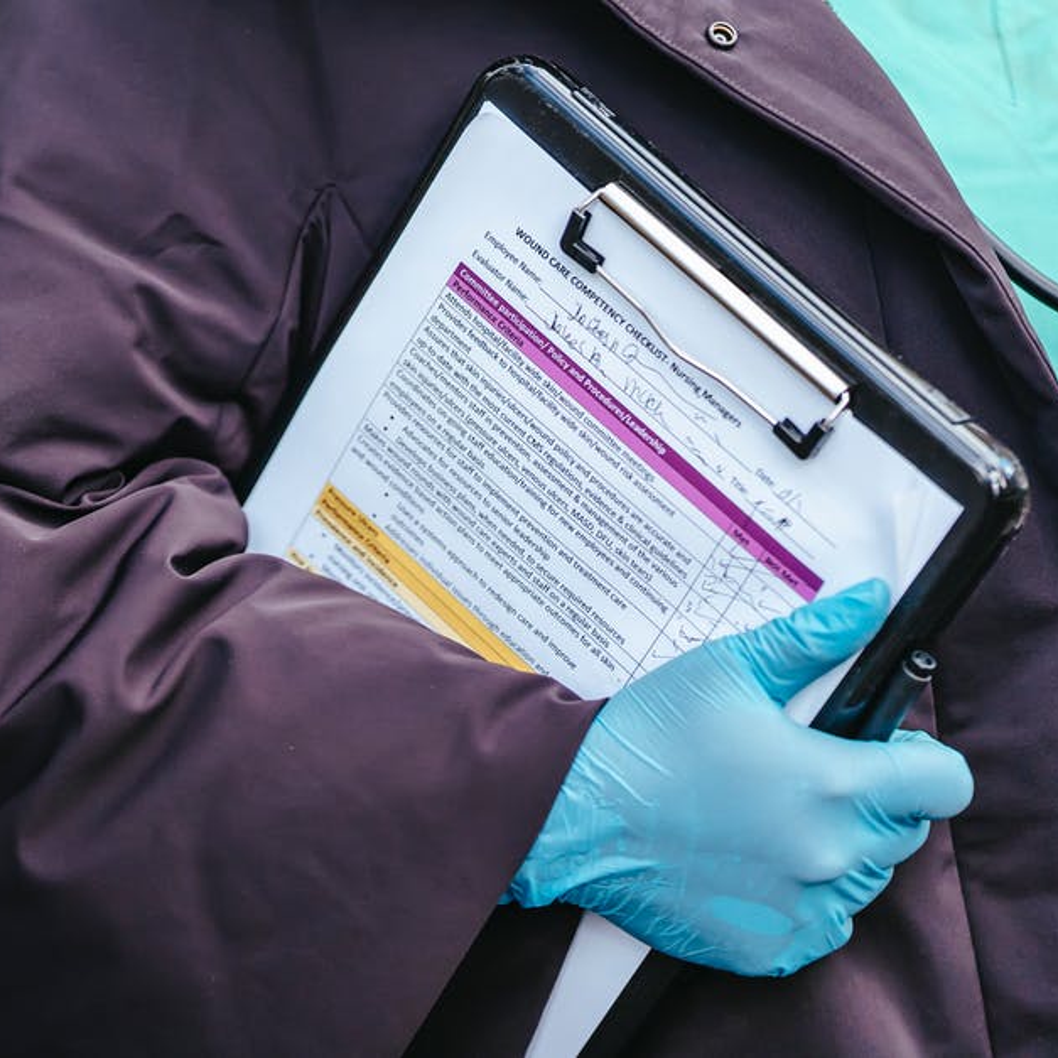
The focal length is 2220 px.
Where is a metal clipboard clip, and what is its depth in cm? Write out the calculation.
Pixel: (724, 299)
Opposite edges: (584, 201), (836, 424)
Size in pixels = √((836 − 584)² + (424 − 201)²) = 337 px
Actual size ≈ 11.9 cm
Depth = focal length × actual size ÷ size in pixels = 2220 × 11.9 ÷ 337 = 78.4 cm
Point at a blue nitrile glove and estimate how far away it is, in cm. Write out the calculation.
Pixel: (739, 802)
Opposite edges: (522, 903), (927, 736)
Size in pixels = √((927 − 522)² + (903 − 736)²) = 438 px
Actual size ≈ 16.3 cm
Depth = focal length × actual size ÷ size in pixels = 2220 × 16.3 ÷ 438 = 82.6 cm
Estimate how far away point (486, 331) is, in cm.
83.8
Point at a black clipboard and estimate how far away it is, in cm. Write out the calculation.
Pixel: (797, 341)
Opposite edges: (529, 58), (910, 706)
Size in pixels = √((910 − 529)² + (706 − 58)²) = 752 px
Actual size ≈ 26.7 cm
Depth = focal length × actual size ÷ size in pixels = 2220 × 26.7 ÷ 752 = 78.8 cm
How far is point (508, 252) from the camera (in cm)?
83.3
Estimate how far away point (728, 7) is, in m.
0.846
